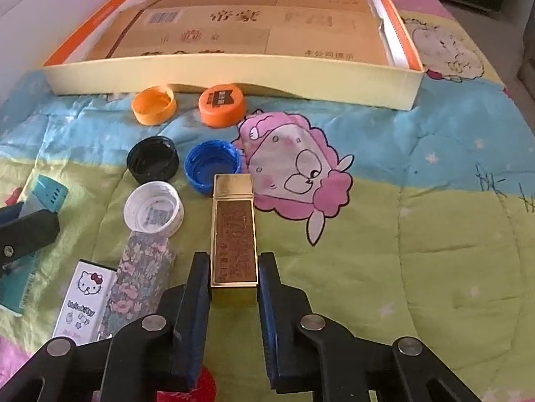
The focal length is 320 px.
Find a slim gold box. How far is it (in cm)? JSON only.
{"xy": [235, 273], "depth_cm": 10.8}
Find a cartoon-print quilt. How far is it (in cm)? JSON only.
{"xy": [424, 223], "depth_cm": 14.5}
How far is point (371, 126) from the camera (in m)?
0.187
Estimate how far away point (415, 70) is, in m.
0.168
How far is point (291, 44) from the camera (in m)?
0.247
